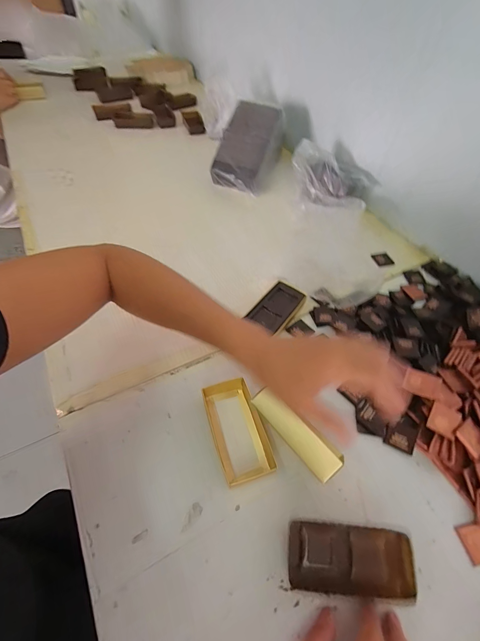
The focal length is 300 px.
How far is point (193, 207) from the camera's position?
0.98 m

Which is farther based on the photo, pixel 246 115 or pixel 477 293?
pixel 246 115

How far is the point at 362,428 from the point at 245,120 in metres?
0.72

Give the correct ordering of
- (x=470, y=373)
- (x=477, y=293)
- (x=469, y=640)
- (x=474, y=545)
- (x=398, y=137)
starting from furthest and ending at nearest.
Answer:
(x=398, y=137), (x=477, y=293), (x=470, y=373), (x=474, y=545), (x=469, y=640)

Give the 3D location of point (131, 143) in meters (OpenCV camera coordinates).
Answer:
(-0.361, -0.590, 0.986)

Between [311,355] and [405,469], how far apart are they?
0.702ft

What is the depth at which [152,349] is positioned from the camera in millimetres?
438

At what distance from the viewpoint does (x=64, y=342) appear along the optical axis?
433 millimetres

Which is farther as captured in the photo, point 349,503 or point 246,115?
point 246,115

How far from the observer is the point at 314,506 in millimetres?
328

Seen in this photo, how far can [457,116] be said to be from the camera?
1.01m

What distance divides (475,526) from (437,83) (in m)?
1.25

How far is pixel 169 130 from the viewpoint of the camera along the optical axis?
3.078 ft

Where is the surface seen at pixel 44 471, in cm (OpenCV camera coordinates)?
(-30.8, 23.7, 46.7)

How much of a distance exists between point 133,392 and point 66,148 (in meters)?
1.01

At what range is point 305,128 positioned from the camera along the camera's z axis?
2.643ft

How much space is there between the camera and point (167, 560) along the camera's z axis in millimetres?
292

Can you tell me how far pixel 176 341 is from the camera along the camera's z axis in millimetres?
446

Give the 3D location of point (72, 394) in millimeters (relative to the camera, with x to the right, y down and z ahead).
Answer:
(-219, 97, 387)

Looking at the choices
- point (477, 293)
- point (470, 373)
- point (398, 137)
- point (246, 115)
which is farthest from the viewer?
point (398, 137)

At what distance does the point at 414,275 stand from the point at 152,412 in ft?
1.72

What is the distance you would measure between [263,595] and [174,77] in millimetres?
1581

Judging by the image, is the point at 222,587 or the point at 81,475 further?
the point at 81,475
